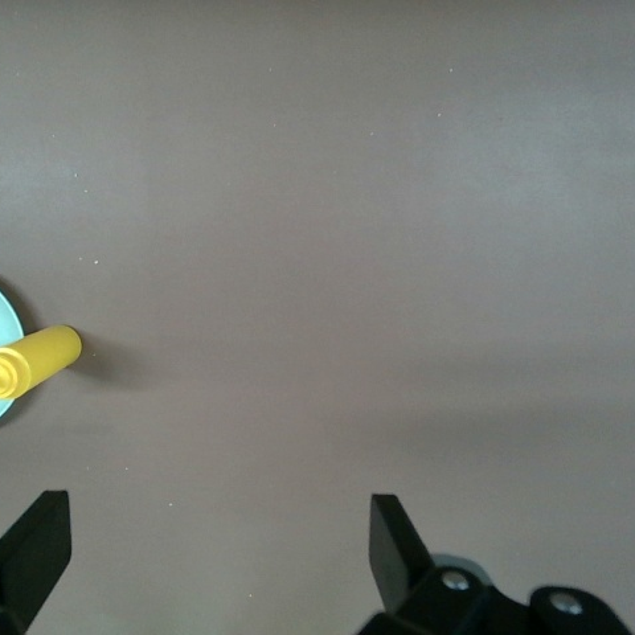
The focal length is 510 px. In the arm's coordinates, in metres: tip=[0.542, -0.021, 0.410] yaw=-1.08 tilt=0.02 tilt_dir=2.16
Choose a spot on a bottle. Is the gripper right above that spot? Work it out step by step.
Bottle: pixel (15, 367)
Spot straight below the gripper: (254, 329)
Error right in the picture ≈ -0.200 m
Error up in the picture ≈ -0.009 m
Picture right, in the arm's axes = (cos(yaw), sin(yaw)) = (cos(-1.08), sin(-1.08)) = (0.471, -0.882)
Picture up, in the arm's axes = (-sin(yaw), cos(yaw)) = (0.882, 0.471)
Move = error right * picture right + error up * picture up = -0.200 * (0.471, -0.882) + (-0.009) * (0.882, 0.471) = (-0.102, 0.172) m
Target = tip + move = (0.542, -0.021) + (-0.102, 0.172) = (0.440, 0.151) m
Length of the move = sqrt((-0.102)^2 + 0.172^2) = 0.200 m
Lined up (within 0.02 m)? 0.200 >= 0.02, so no
